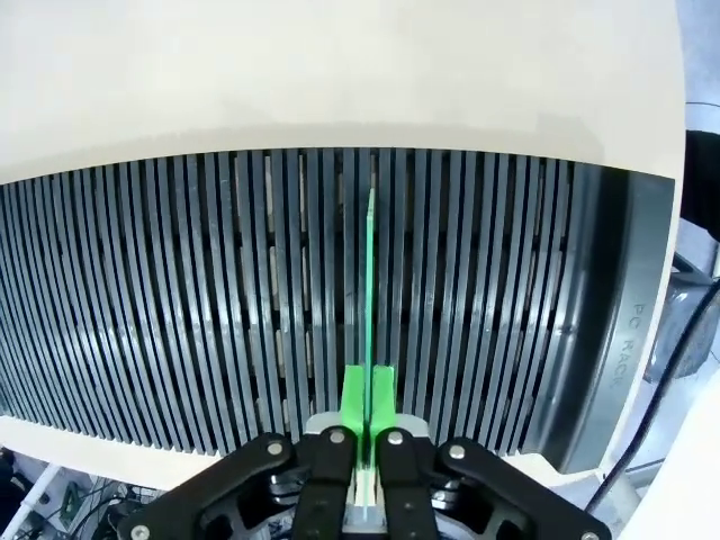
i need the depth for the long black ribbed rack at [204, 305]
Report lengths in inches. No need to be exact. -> 8 inches.
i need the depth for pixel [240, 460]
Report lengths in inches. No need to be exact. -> 4 inches.
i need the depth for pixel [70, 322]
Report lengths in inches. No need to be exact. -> 8 inches.
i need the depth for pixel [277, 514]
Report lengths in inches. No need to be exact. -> 4 inches.
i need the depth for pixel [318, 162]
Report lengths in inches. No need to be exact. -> 7 inches.
